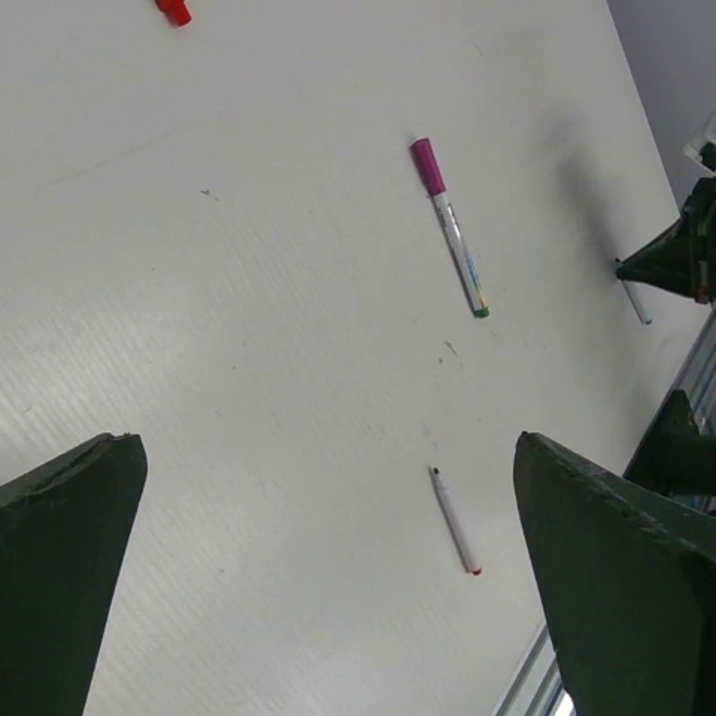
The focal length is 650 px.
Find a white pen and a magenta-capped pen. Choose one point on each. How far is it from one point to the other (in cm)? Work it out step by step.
White pen: at (437, 481), depth ≈ 44.9 cm
Magenta-capped pen: at (424, 155), depth ≈ 46.8 cm
Difference in the image plane ≈ 23.1 cm
Depth difference = 46.8 − 44.9 = 1.9 cm
Straight-line distance = √(difference in the image plane² + depth difference²) = √(23.1² + 1.9²) = 23.2 cm
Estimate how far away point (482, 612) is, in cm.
47.1
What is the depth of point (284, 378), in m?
0.377
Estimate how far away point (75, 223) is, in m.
0.308
